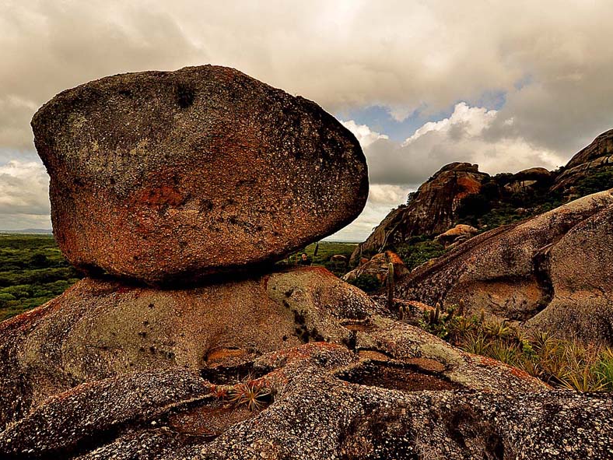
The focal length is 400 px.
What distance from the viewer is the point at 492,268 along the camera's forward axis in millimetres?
15711

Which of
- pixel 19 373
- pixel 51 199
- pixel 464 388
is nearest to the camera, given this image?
pixel 464 388

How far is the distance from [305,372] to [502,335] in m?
8.20

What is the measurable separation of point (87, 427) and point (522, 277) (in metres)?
14.8

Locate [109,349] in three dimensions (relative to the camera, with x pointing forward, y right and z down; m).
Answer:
(9.32, -4.64, 2.80)

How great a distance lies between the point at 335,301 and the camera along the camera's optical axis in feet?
35.1

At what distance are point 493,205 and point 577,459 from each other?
149ft

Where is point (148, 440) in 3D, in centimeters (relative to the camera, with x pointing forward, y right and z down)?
(508, -202, 269)

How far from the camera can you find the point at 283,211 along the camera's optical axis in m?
10.3

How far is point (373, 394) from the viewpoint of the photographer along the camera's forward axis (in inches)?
226

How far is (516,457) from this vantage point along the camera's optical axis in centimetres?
458

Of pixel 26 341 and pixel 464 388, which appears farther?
pixel 26 341

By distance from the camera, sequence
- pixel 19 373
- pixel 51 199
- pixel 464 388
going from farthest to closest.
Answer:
1. pixel 51 199
2. pixel 19 373
3. pixel 464 388

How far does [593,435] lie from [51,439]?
22.2 feet

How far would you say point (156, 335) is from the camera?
31.3ft

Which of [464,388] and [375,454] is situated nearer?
[375,454]

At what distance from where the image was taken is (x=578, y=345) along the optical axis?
39.7 feet

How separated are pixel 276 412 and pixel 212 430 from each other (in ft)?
3.75

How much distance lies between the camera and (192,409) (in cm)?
622

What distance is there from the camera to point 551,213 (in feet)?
52.2

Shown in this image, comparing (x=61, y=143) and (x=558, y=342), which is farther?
(x=558, y=342)

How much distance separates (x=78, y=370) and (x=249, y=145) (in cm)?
653

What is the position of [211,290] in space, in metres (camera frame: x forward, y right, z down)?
(10.61, -2.53, 1.62)
